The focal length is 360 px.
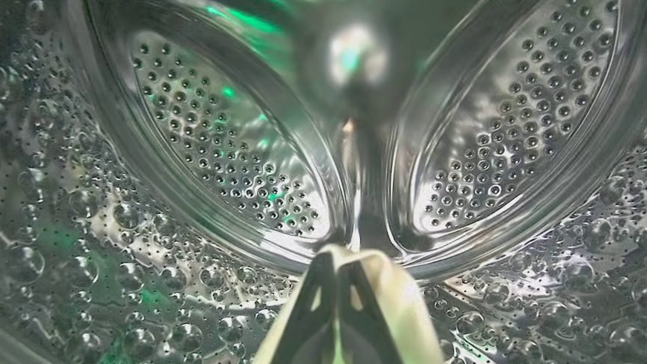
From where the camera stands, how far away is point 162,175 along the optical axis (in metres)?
0.314

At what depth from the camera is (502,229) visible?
0.299m

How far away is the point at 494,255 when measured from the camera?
0.300 meters

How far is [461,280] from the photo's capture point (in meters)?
0.312

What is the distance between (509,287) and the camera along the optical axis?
27.1 cm

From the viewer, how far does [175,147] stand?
311 millimetres
